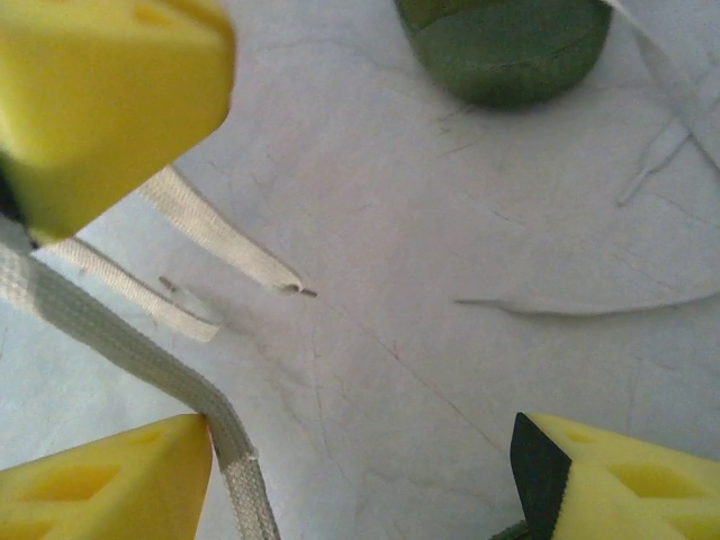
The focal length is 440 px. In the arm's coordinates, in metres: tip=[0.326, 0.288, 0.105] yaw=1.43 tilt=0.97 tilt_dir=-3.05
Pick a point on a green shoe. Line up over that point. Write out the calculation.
Green shoe: at (501, 53)
Going straight down, the gripper lands at: (439, 465)
Error right in the picture ≈ 0.051 m
Error up in the picture ≈ 0.164 m
Picture right, in the arm's axes = (cos(yaw), sin(yaw)) = (cos(1.43), sin(1.43)) = (0.140, 0.990)
Picture up, in the arm's axes = (-sin(yaw), cos(yaw)) = (-0.990, 0.140)
Move = error right · picture right + error up · picture up = 0.051 · (0.140, 0.990) + 0.164 · (-0.990, 0.140) = (-0.155, 0.073) m
Goal = tip + move = (0.326, 0.288) + (-0.155, 0.073) = (0.171, 0.361) m
Length of the move = √((-0.155)² + 0.073²) = 0.171 m
Lined up to begin with (within 0.02 m)? 0.171 ≥ 0.02, so no
